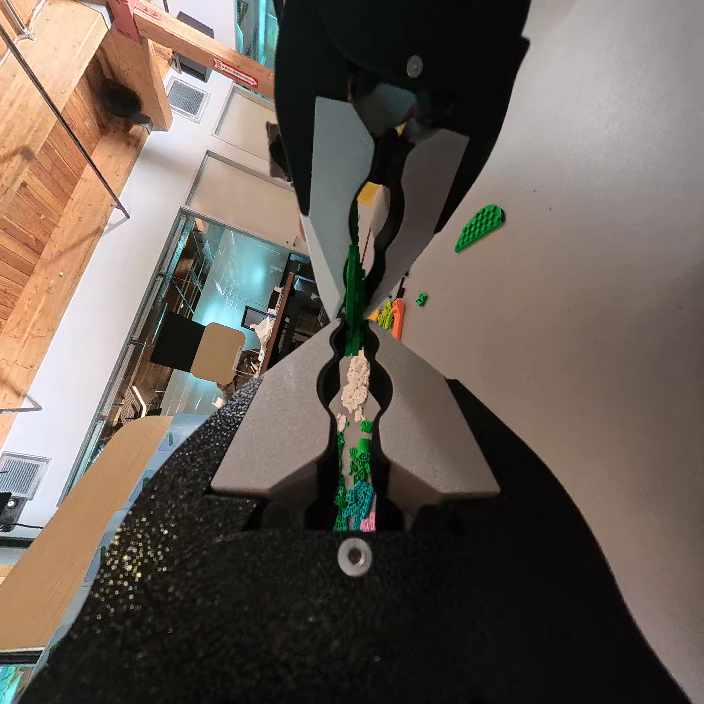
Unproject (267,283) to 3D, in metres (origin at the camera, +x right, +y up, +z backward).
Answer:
(-1.216, 0.989, -4.270)

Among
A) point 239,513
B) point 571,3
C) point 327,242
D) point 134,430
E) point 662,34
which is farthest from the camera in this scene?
point 134,430

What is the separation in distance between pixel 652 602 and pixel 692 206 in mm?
168

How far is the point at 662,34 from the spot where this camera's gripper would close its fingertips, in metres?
0.248

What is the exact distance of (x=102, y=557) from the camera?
38.3cm

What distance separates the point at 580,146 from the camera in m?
0.204

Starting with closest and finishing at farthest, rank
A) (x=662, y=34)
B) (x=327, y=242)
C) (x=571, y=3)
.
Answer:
(x=327, y=242)
(x=662, y=34)
(x=571, y=3)

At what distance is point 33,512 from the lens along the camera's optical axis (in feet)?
9.856

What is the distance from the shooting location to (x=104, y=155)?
11.863ft

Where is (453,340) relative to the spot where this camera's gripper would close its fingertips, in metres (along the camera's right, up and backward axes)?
(0.096, -0.005, -0.127)

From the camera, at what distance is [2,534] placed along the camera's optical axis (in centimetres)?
287.1

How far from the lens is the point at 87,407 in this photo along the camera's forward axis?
3287mm

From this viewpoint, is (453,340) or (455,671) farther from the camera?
(453,340)

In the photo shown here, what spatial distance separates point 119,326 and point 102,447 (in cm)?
148.7

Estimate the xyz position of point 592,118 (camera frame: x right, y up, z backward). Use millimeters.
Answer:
(163, 159, -201)

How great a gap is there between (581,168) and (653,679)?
0.256 metres

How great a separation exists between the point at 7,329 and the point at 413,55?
4.695 metres

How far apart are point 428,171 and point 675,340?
0.422ft

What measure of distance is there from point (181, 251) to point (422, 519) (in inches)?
185.63

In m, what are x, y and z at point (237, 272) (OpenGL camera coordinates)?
(-1.604, 1.110, -4.148)

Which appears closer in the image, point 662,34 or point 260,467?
point 260,467

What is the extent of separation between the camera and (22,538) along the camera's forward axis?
9.566 ft

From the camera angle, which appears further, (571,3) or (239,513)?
(571,3)

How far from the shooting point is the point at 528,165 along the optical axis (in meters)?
0.249

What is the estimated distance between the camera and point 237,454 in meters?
0.071

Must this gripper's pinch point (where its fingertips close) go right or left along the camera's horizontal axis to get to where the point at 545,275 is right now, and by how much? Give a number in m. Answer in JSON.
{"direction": "right", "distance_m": 0.131}

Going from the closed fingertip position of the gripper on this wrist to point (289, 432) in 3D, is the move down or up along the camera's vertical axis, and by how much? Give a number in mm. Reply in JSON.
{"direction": "down", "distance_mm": 36}
